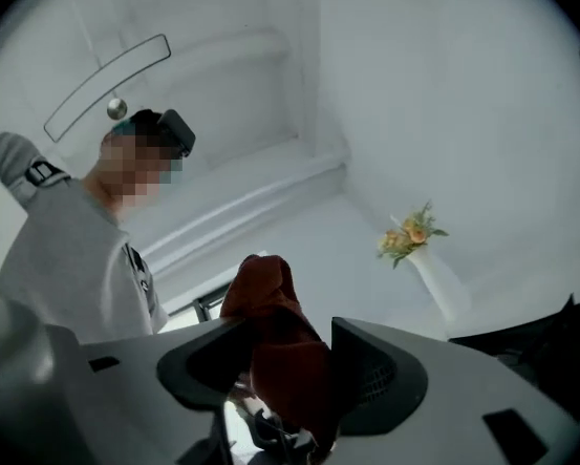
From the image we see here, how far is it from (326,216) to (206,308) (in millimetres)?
1530

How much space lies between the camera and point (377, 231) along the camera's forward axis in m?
1.385

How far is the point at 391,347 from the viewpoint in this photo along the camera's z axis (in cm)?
5.5

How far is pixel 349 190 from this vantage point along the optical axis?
60.17 inches

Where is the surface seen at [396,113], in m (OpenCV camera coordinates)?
(0.621, -0.693, 0.699)

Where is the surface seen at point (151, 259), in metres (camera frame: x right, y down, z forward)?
(-1.077, 0.203, 0.976)

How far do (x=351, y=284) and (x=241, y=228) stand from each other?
1.031 m

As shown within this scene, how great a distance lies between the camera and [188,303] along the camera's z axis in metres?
1.361

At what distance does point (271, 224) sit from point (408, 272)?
1.319m

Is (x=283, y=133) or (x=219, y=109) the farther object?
(x=283, y=133)

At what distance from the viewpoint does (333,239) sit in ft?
4.559

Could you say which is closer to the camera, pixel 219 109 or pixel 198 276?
pixel 198 276

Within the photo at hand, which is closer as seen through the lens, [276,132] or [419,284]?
[419,284]

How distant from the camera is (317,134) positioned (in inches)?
60.43

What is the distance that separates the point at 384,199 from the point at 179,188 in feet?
7.476

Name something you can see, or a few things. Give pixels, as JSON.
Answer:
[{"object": "cloth", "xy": [273, 330]}]

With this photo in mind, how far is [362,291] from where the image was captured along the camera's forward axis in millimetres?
1152

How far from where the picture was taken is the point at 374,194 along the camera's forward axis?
1234 millimetres
